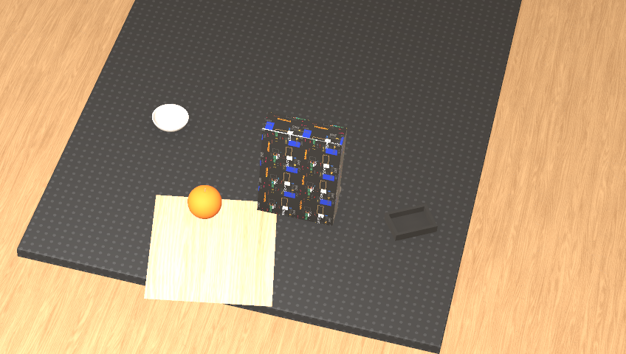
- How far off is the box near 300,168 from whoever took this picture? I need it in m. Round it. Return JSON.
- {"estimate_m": 3.8}
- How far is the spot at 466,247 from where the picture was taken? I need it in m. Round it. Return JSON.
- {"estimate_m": 4.8}
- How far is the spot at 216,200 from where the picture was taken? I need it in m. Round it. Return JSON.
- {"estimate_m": 3.9}
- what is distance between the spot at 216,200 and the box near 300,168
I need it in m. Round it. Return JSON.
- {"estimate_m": 0.2}
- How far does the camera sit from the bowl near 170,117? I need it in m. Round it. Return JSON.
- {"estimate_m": 4.1}
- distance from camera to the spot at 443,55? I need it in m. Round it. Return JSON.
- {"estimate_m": 4.3}
